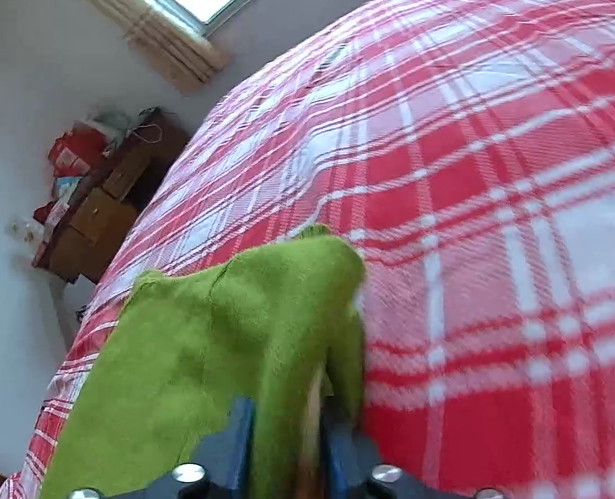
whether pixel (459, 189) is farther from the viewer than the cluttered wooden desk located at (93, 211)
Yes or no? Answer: No
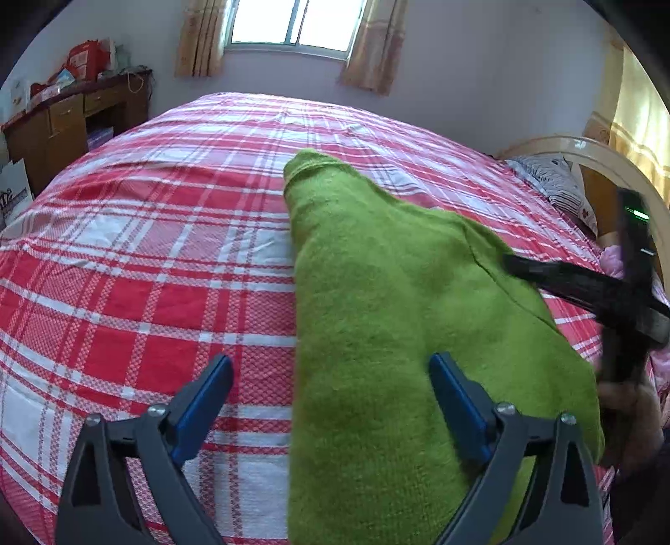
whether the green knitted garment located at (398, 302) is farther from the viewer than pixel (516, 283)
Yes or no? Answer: No
